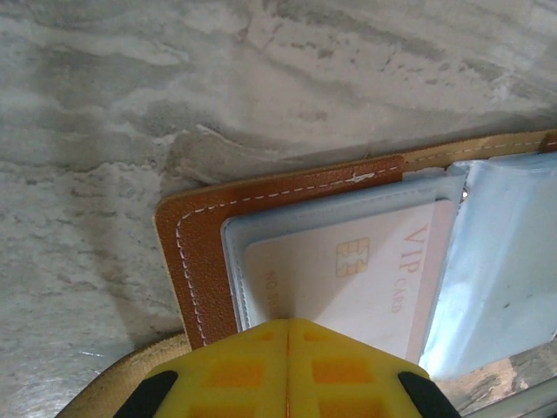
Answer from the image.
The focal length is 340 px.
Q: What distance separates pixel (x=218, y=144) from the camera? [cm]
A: 6.8
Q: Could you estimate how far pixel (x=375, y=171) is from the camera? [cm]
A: 7.9
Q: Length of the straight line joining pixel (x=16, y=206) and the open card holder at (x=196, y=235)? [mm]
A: 33
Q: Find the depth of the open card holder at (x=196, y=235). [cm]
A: 7.3
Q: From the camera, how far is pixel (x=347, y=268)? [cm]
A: 8.6
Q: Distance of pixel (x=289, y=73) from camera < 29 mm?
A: nope
